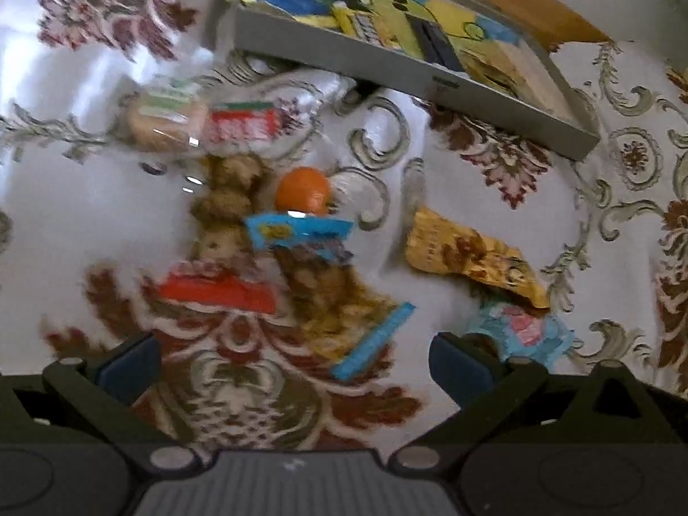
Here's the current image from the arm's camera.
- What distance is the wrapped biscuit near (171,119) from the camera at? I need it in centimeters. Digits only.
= 23.2
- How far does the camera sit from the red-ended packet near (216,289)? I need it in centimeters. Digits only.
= 20.9
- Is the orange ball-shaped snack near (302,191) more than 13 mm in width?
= yes
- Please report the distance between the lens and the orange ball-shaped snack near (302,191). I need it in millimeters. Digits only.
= 234
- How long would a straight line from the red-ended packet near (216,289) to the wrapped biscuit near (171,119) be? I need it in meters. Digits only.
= 0.103
